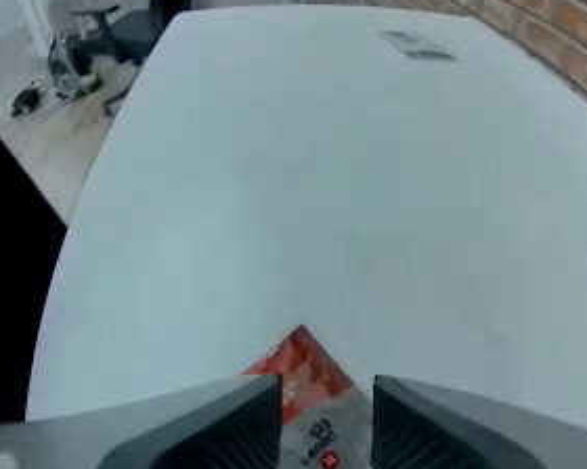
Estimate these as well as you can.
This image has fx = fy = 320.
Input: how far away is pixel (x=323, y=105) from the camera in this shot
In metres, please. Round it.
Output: Close to 0.27 m.
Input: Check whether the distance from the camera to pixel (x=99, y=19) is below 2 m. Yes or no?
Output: Yes
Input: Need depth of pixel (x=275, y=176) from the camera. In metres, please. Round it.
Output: It's 0.22 m away.
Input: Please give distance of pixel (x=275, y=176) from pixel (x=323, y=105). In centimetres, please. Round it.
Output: roughly 10 cm
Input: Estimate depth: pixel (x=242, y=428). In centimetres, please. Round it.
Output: Pixel (x=242, y=428) sits about 9 cm away.
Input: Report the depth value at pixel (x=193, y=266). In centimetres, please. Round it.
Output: Looks like 18 cm.
